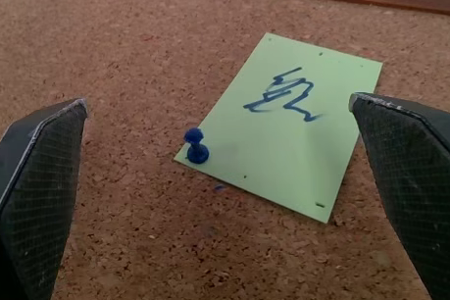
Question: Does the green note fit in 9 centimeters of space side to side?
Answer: Yes.

